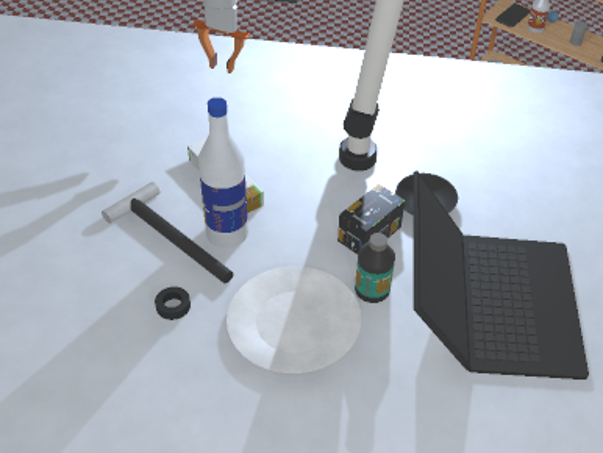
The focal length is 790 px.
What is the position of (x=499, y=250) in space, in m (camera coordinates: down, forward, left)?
(0.046, 1.464, -0.373)

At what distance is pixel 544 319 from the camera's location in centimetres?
135.4

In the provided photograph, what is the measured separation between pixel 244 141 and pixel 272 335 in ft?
1.642

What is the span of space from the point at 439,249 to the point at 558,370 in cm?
28.9

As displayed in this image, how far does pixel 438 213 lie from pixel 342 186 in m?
0.255

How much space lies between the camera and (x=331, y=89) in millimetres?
1812

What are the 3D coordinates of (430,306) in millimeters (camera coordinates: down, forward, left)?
(126, 1221, -201)

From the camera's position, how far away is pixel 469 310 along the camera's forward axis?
136.7cm

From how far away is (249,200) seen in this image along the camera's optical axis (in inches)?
59.71

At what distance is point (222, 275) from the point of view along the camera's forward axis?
1403 millimetres

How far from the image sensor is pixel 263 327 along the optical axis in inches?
53.17

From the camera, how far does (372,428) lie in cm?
122.3

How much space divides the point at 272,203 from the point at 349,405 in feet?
1.531

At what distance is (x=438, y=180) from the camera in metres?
1.578

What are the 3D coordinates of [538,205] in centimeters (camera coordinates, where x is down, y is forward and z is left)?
(-4.3, 156.8, -48.2)

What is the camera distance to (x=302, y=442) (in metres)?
1.208
